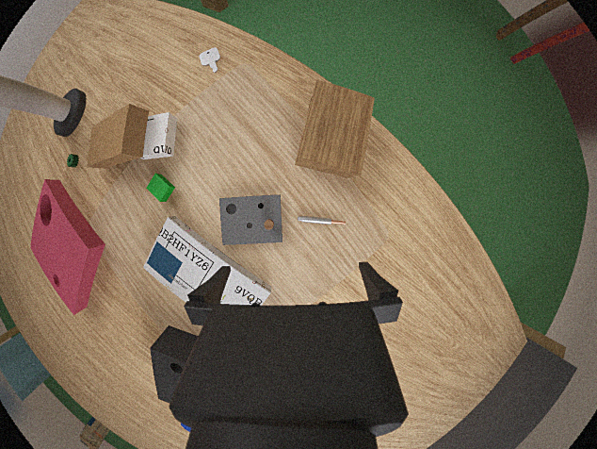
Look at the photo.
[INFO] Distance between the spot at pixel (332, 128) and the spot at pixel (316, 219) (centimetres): 10
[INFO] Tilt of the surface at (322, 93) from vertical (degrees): 90
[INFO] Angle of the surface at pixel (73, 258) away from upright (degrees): 90
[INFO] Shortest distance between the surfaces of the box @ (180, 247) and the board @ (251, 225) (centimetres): 1
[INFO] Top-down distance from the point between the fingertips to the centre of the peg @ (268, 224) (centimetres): 3
